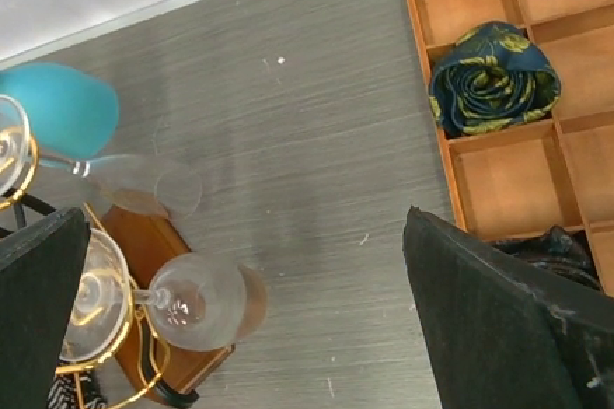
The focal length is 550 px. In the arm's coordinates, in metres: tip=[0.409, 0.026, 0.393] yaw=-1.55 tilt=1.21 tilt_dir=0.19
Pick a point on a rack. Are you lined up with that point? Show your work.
Rack: pixel (604, 168)
Spot straight below the gripper: (427, 292)
Gap right in the image: about 0.148 m
Gap up in the image: about 0.092 m
Image right, in the arm's axes = (cos(yaw), sin(yaw)) = (cos(-1.55), sin(-1.55)) = (0.021, -1.000)
Image up, in the arm's axes = (-sin(yaw), cos(yaw)) = (1.000, 0.021)
Move = gap right * image right + gap up * image up = 0.148 * (0.021, -1.000) + 0.092 * (1.000, 0.021) = (0.095, -0.146) m
New position = tip + move = (0.409, 0.026) + (0.095, -0.146) = (0.504, -0.120) m
Distance to move = sqrt(0.095^2 + (-0.146)^2) = 0.174 m
Lined up (within 0.02 m)? 0.174 >= 0.02, so no
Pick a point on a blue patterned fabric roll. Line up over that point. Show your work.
Blue patterned fabric roll: pixel (496, 83)
Spot straight below the gripper: (427, 292)
Gap right in the image: about 0.077 m
Gap up in the image: about 0.164 m
Image right, in the arm's axes = (cos(yaw), sin(yaw)) = (cos(-1.55), sin(-1.55)) = (0.021, -1.000)
Image up, in the arm's axes = (-sin(yaw), cos(yaw)) = (1.000, 0.021)
Move = gap right * image right + gap up * image up = 0.077 * (0.021, -1.000) + 0.164 * (1.000, 0.021) = (0.166, -0.074) m
New position = tip + move = (0.409, 0.026) + (0.166, -0.074) = (0.575, -0.048) m
Distance to move = sqrt(0.166^2 + (-0.074)^2) = 0.182 m
Lined up to begin with (within 0.02 m)? 0.182 >= 0.02, so no
